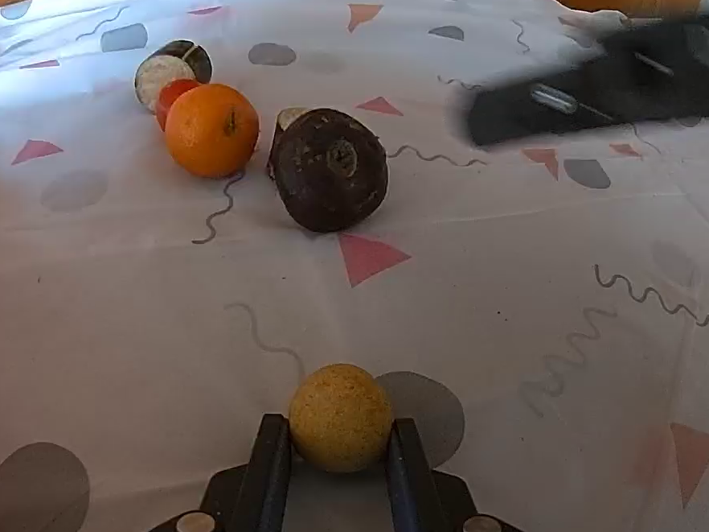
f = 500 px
Prompt: If a crop box centered on the large orange at x=211, y=129 were slid until it was centered on the small yellow speckled fruit at x=341, y=416, would it slide left or right?
a: left
b: right
Response: b: right

Prompt: Suppose someone insists the large orange at x=211, y=129 is not closer to the camera than the small yellow speckled fruit at x=341, y=416. Are they right or wrong?
a: wrong
b: right
Response: b: right

Prompt: If the image is cropped to the columns between its right edge and the large orange at x=211, y=129's center, is the small yellow speckled fruit at x=341, y=416's center inside the crop?
a: yes
b: no
Response: a: yes

Prompt: At a constant speed, which of the large orange at x=211, y=129 or the small yellow speckled fruit at x=341, y=416 would the camera reach later if heading straight for it?
a: the large orange
b: the small yellow speckled fruit
Response: a: the large orange

Prompt: Sweeping upward from the bottom border of the picture, would the small yellow speckled fruit at x=341, y=416 be reached after the large orange at x=211, y=129?
a: no
b: yes
Response: a: no

